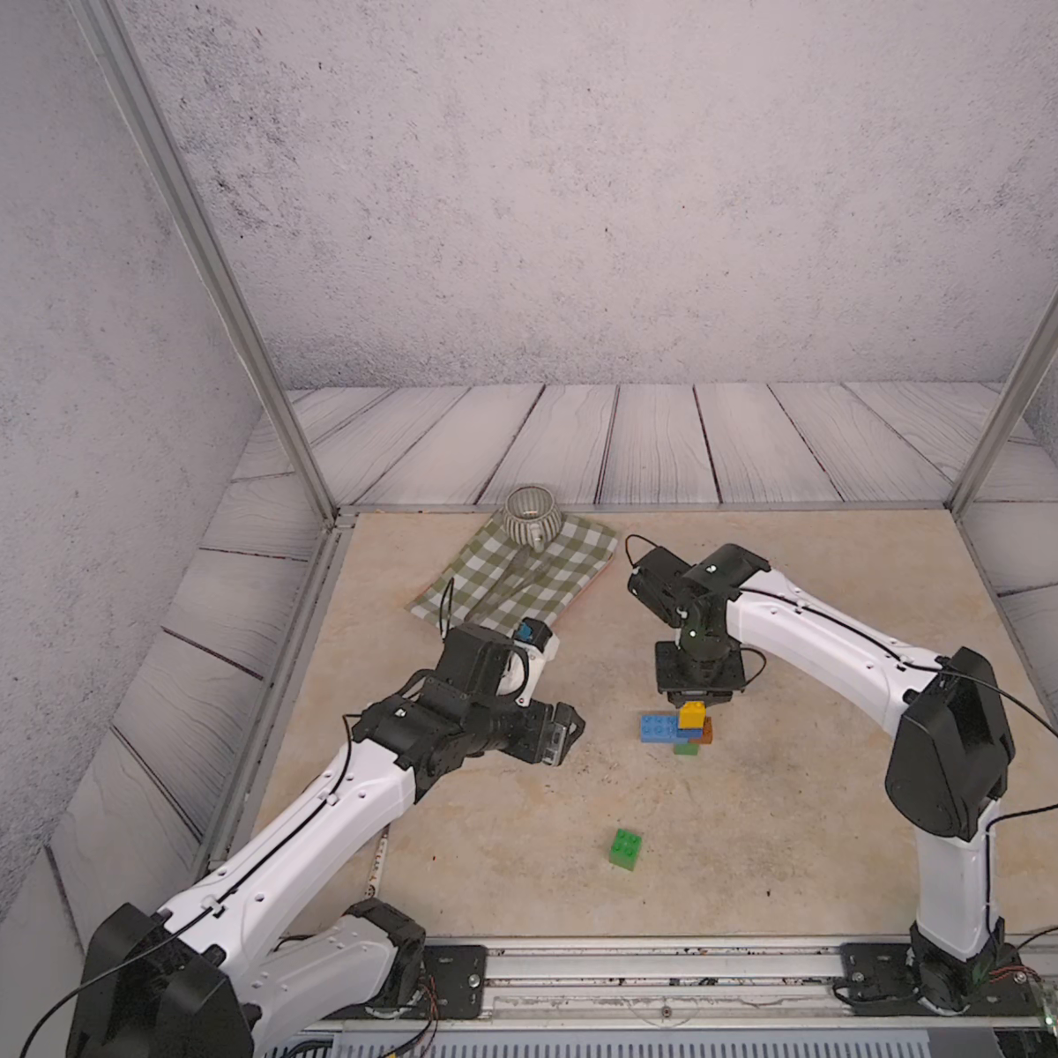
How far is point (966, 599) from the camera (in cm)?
110.2
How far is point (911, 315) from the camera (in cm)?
99.1
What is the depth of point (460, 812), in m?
0.877
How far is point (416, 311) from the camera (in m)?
0.985
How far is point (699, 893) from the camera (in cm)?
81.3
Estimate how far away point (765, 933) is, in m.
0.783
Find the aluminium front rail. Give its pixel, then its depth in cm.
(572, 990), 75.1 cm
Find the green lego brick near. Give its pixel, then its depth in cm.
(625, 848), 81.2 cm
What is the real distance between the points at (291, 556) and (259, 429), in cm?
22.5
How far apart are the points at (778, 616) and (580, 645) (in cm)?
51.3
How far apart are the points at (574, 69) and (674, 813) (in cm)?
91.0
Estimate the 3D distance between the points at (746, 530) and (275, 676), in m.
0.832
